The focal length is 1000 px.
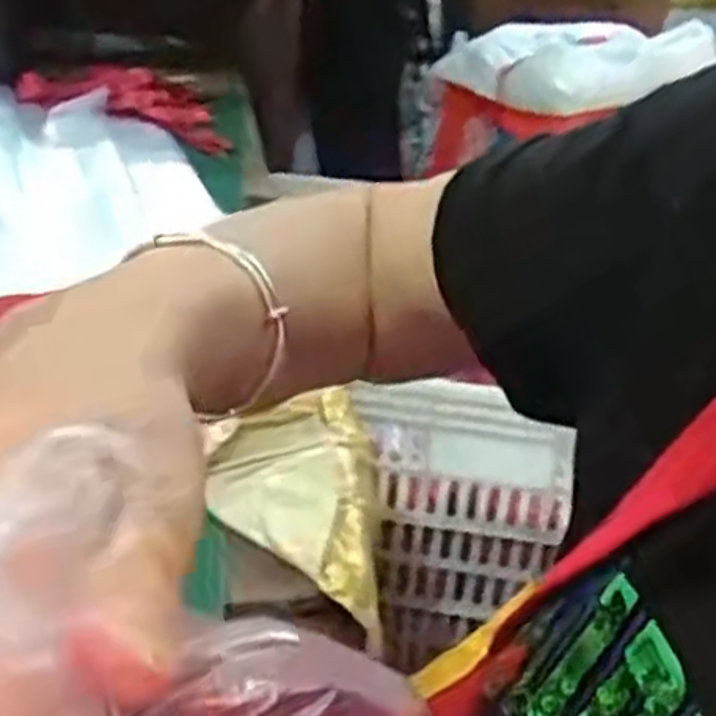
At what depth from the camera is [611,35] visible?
5.410 feet

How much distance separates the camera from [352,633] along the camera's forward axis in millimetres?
555

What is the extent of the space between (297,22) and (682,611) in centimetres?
139.5

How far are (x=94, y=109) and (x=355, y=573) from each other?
2.495 ft

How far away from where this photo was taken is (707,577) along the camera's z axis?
20.3 cm

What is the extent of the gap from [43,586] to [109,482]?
18mm

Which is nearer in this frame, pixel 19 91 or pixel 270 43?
pixel 19 91

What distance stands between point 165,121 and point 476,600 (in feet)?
2.115

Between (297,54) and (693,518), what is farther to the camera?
(297,54)

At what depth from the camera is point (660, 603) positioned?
210 millimetres

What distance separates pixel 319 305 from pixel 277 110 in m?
1.278

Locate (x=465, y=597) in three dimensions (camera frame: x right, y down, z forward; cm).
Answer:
(11.5, 25.7, 109.3)

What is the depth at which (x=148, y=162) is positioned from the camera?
1.065 m

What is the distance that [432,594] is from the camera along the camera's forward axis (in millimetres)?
1094

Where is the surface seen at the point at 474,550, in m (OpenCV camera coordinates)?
(0.121, 0.200, 1.056)

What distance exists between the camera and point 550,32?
5.210 feet

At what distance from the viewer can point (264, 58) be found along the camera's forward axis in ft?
4.719

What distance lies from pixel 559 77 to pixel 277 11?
0.489 meters

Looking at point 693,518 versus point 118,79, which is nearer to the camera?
point 693,518

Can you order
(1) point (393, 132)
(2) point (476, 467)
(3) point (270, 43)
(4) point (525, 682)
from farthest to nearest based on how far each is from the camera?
(1) point (393, 132) → (3) point (270, 43) → (2) point (476, 467) → (4) point (525, 682)

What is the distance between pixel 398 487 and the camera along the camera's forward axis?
1029 mm

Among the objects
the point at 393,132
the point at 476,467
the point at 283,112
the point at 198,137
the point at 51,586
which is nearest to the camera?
the point at 51,586

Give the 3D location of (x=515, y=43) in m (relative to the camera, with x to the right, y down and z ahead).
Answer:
(0.252, -0.504, 1.585)
